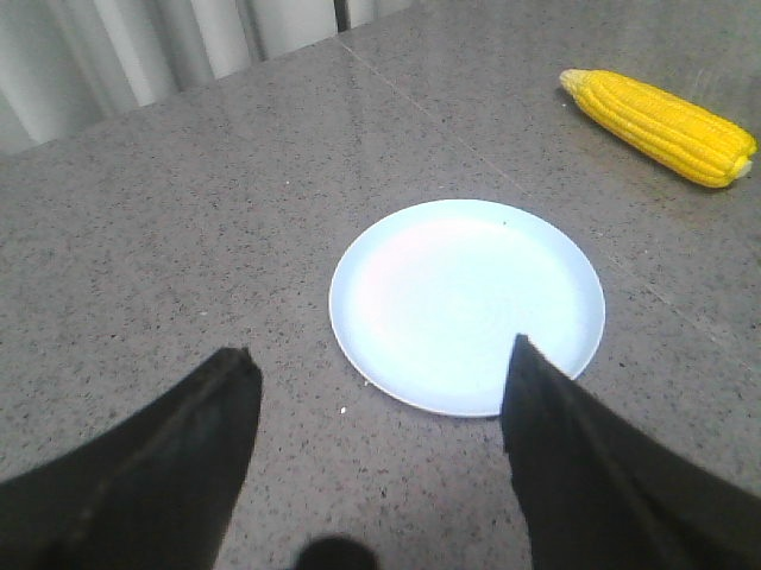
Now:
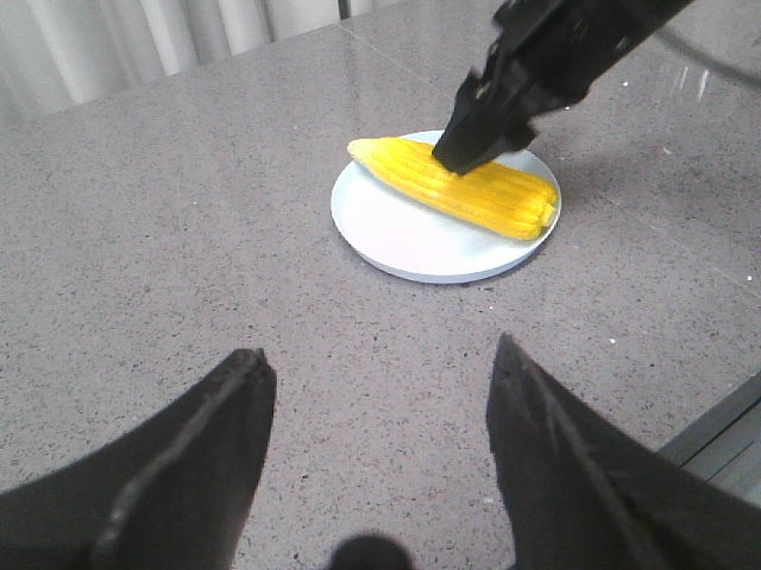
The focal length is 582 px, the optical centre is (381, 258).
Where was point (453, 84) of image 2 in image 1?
[469, 126]
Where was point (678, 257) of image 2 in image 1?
[746, 384]
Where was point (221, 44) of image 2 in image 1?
[202, 65]
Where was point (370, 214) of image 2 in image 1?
[375, 312]
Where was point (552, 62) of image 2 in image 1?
moved
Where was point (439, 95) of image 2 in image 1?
[453, 140]
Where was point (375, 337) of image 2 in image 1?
[383, 498]
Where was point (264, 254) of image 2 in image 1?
hidden
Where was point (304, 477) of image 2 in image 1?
out of view
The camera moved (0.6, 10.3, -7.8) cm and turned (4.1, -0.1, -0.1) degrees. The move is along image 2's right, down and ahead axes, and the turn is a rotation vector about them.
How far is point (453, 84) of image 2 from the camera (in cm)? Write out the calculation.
Same point in image 1: (469, 126)
Lens distortion: small
Corrected for the turn = (469, 126) rotated by (-4.1, 0.1, 0.1) degrees = (469, 169)
Parallax in y = 169 − 84 = 85 px
Pixels from centre = 169 − 258 = -89 px
Depth = (focal length × move down − pixels from centre × move ahead) / parallax = (582 × 10.3 − (-89) × (-7.8)) / 85 = (5994.6 − 694.2) / 85 = 5300.4 / 85 = 62.4 cm
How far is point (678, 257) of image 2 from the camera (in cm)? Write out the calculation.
Same point in image 1: (746, 384)
Lens distortion: small
Corrected for the turn = (746, 384) rotated by (-4.1, 0.1, 0.1) degrees = (754, 429)
Parallax in y = 429 − 257 = 172 px
Pixels from centre = 429 − 258 = 171 px
Depth = (focal length × move down − pixels from centre × move ahead) / parallax = (582 × 10.3 − 171 × (-7.8)) / 172 = (5994.6 − (-1333.8)) / 172 = 7328.4 / 172 = 42.6 cm
